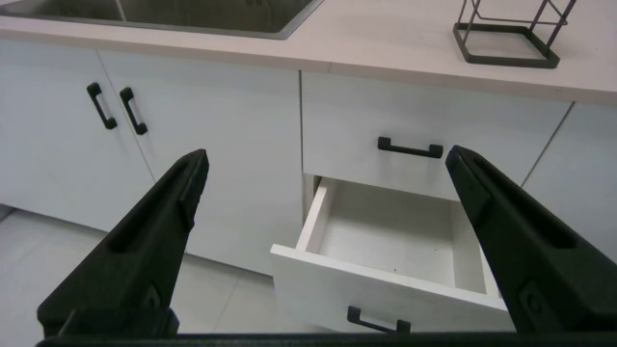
Query: For this image, determine the depth of the point at column 185, row 89.
[A] 60.5 inches
[B] 36.1 inches
[C] 21.5 inches
[D] 12.9 inches
Result: C
Query: When you look at this photo, can you tell me which of the two, the point at column 128, row 66 or the point at column 17, row 250, is positioned farther away from the camera that took it?
[A] the point at column 128, row 66
[B] the point at column 17, row 250
Result: B
Query: Tell me the distance between the camera and the drawer @ column 396, row 241.
[A] 26.9 inches
[B] 38.3 inches
[C] 54.5 inches
[D] 18.9 inches
Result: A
Query: The point at column 176, row 19 or the point at column 130, row 230, farther from camera?
[A] the point at column 130, row 230
[B] the point at column 176, row 19
Result: B
